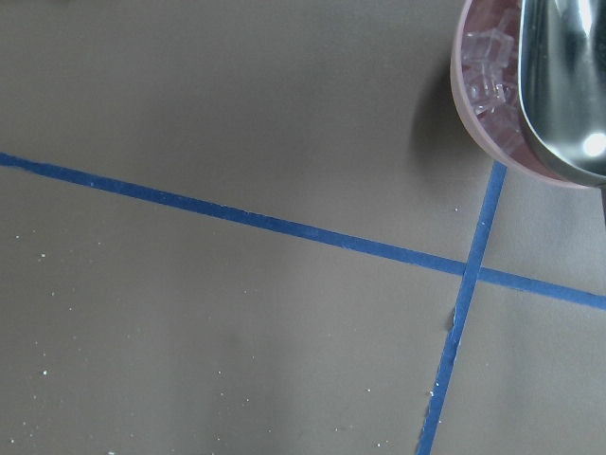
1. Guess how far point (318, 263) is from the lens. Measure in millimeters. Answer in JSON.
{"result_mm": 324}
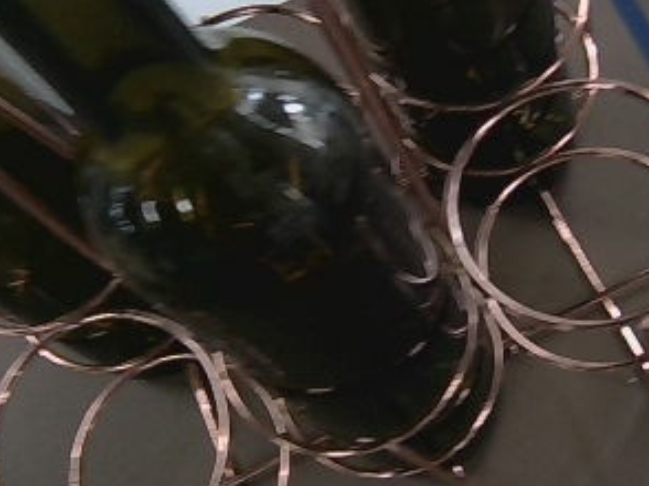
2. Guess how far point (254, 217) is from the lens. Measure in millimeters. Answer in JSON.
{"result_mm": 232}
